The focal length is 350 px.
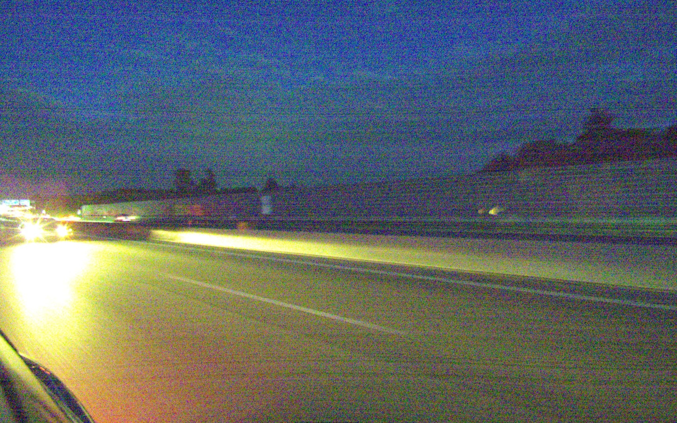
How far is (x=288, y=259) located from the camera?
11.8m

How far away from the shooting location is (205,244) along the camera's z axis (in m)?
17.2

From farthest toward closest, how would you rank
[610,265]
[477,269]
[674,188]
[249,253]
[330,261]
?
[674,188] > [249,253] > [330,261] > [477,269] > [610,265]

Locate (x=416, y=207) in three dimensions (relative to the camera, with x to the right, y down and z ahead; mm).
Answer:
(7359, -274, 31101)

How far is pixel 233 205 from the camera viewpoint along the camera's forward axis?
51140mm

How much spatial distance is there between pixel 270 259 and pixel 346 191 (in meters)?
25.0

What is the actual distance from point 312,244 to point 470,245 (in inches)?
219

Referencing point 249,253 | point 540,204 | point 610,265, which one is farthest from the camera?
point 540,204

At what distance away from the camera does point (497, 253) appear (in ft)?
26.9

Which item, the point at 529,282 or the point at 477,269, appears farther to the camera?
the point at 477,269

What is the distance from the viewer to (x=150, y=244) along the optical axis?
1965cm

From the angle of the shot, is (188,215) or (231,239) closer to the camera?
(231,239)

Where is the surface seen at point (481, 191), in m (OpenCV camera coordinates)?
(11.49, -1.43, 27.23)

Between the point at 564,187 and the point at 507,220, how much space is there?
13.8 feet

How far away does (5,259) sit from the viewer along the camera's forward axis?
43.0ft

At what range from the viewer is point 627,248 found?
6.68 m

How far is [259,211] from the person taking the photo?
46.8 metres

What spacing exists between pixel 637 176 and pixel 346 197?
22849mm

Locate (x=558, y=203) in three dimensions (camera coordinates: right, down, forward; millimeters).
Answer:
(15253, -476, 23848)

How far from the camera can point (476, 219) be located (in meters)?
27.4

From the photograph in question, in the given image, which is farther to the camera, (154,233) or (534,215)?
(534,215)

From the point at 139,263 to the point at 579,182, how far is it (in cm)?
2553

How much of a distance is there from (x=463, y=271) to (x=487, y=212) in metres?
20.4
